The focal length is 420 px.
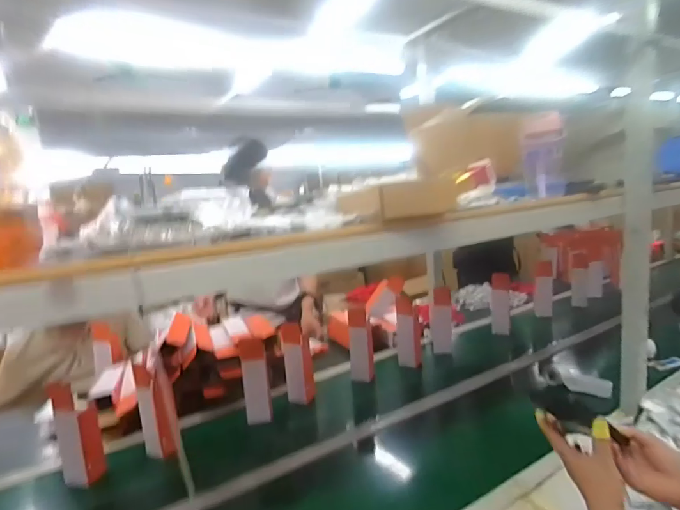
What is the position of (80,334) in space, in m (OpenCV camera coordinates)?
(-0.943, 0.289, 1.538)

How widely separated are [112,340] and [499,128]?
1.265 metres

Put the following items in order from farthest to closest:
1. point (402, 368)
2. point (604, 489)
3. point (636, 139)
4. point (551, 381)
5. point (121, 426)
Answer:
point (402, 368)
point (551, 381)
point (121, 426)
point (636, 139)
point (604, 489)

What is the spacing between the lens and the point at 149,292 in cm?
160.7

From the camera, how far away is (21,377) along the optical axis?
4.961ft

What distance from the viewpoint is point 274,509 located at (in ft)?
4.405

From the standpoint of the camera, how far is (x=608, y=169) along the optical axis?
1021 millimetres

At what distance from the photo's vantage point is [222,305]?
166.0cm

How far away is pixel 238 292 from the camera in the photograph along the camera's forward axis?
173.0 centimetres

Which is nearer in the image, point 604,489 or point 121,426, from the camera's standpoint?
point 604,489

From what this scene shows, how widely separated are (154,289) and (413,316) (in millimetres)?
983

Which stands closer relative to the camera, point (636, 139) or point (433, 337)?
point (636, 139)

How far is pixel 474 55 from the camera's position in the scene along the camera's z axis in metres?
1.413

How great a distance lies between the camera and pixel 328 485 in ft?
4.544

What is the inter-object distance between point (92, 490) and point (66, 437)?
12.7cm

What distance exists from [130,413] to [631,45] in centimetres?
149.9

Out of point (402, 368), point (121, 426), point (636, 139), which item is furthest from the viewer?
point (402, 368)

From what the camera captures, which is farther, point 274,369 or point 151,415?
point 274,369

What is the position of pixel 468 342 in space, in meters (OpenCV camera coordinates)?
(0.506, 0.344, 1.670)

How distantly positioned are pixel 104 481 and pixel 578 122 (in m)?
1.422

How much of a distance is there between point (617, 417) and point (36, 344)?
1823 millimetres

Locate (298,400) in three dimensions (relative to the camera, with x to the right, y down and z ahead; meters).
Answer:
(-0.114, 0.404, 1.174)

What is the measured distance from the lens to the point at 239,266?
170.5 cm
